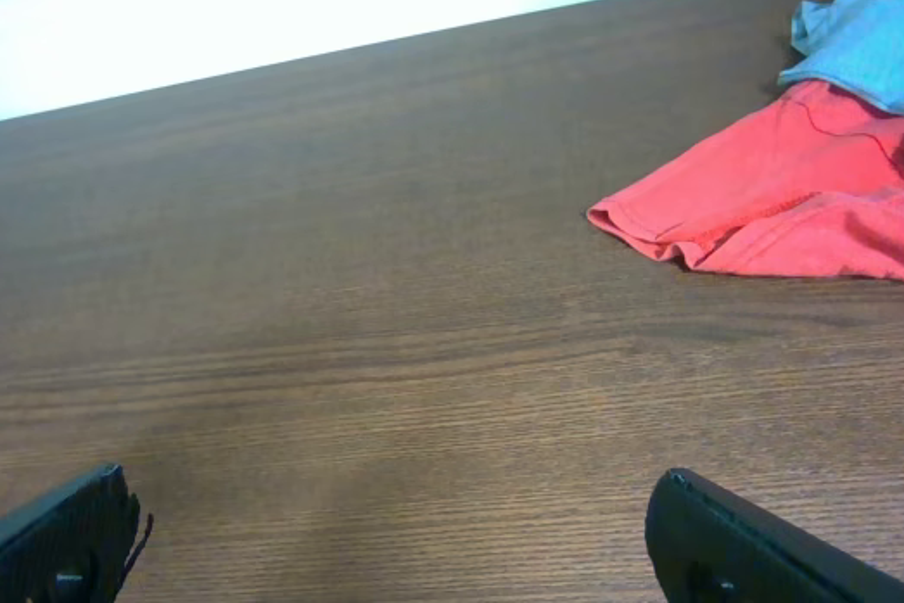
### Would the fabric at x=802, y=196 remain out ahead of the end effector after it moves 0.3 metres forward? Answer yes or no.
No.

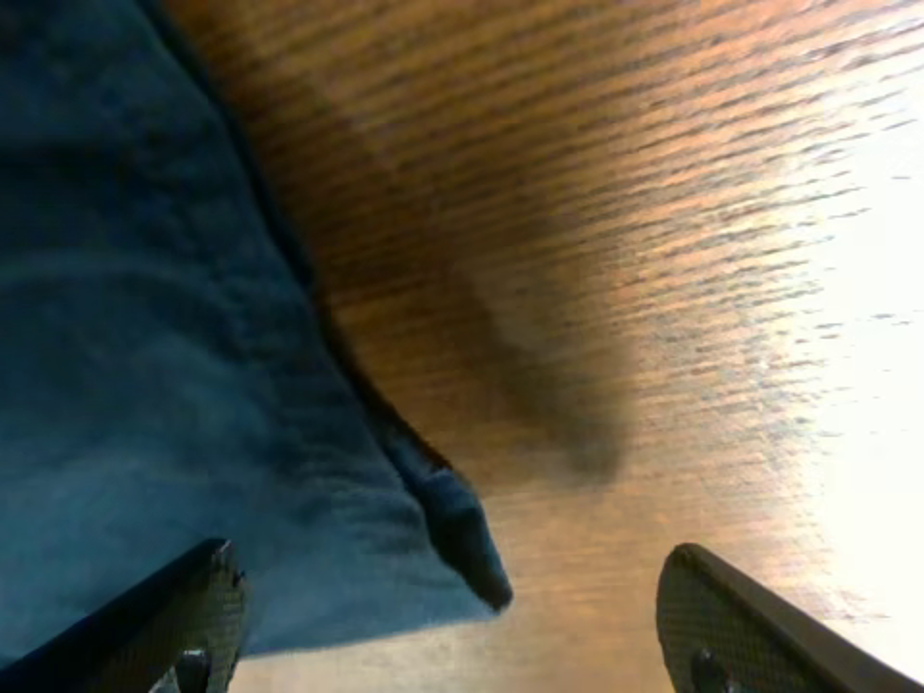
### Would the fabric at x=104, y=407 remain out ahead of the end effector after it moves 0.013 metres forward? Answer yes or no.
Yes.

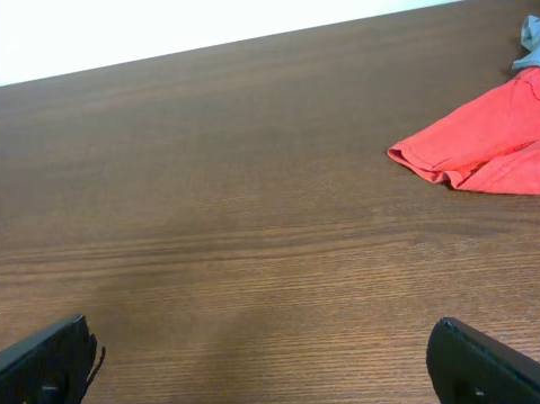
### Would the fabric at x=529, y=141 remain out ahead of the end effector after it moves 0.4 metres forward? Answer yes or no.
No.

